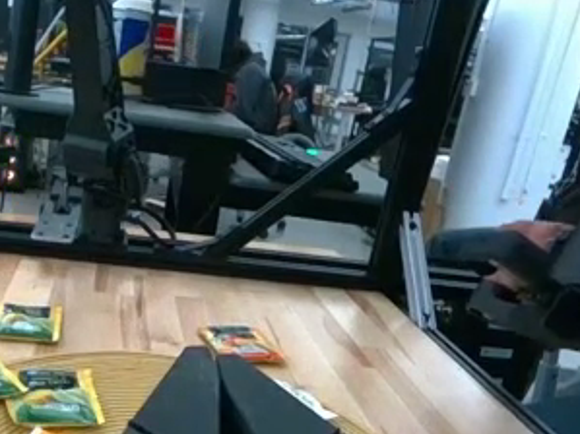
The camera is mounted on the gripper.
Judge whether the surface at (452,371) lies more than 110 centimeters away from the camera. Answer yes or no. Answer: No.
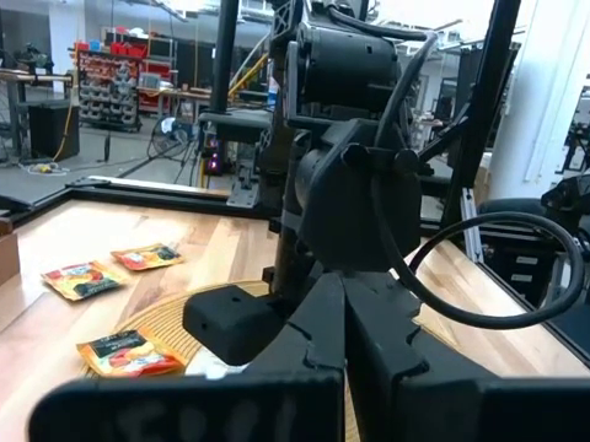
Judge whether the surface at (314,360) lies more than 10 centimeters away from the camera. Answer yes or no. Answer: No.
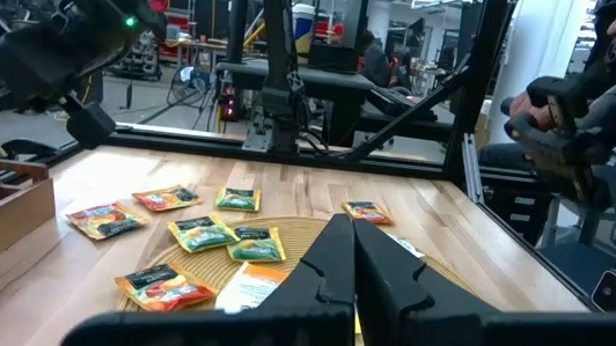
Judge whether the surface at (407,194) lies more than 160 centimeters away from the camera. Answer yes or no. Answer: No.
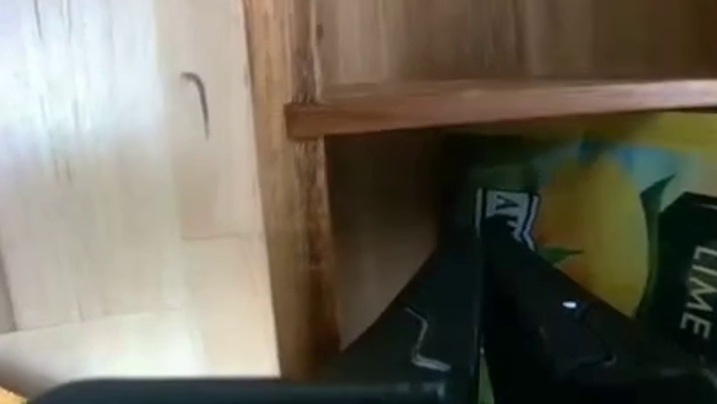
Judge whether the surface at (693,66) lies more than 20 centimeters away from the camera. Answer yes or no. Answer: No.
